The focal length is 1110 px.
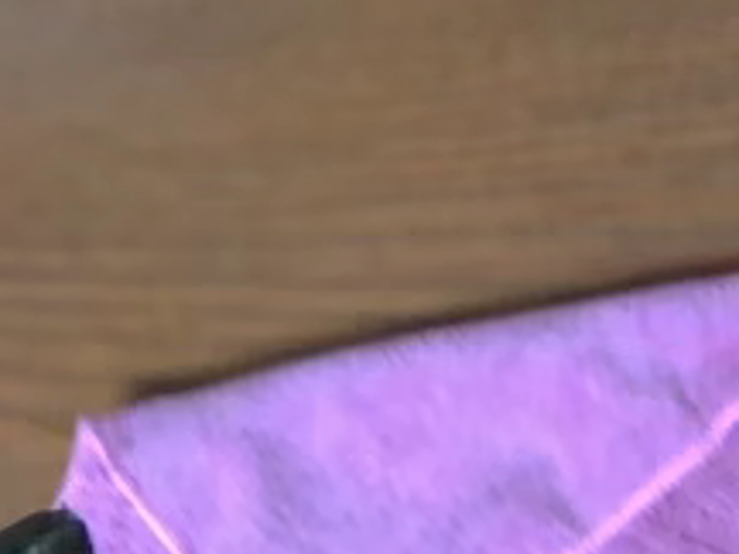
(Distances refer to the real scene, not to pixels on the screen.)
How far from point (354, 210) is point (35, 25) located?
16.4 centimetres

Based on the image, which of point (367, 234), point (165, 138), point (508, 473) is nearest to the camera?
point (508, 473)

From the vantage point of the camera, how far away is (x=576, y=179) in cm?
33.2

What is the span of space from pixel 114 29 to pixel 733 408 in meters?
0.27

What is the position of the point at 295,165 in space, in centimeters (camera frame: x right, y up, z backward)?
(-2.3, 3.8, -38.5)

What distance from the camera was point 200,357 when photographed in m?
0.39

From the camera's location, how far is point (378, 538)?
0.35m

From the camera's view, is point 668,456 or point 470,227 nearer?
point 668,456

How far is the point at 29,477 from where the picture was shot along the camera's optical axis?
42.4 cm

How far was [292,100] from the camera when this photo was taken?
390mm

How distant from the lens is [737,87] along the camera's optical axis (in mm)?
310

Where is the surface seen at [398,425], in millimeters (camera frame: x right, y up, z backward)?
(11, -45, -352)

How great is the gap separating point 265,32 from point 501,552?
7.66 inches

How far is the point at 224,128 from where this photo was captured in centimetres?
40.2

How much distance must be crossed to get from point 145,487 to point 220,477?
2.9cm

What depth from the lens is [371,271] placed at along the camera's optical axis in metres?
0.36

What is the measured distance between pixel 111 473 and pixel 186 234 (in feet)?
0.27

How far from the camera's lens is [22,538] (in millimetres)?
95

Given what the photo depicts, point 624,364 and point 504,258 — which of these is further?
point 504,258

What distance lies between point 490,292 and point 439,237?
0.03 metres

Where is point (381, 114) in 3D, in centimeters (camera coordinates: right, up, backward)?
(0.5, 5.4, -37.1)

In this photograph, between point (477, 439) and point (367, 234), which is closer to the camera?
point (477, 439)

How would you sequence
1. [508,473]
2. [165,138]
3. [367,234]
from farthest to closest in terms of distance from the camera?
[165,138] → [367,234] → [508,473]
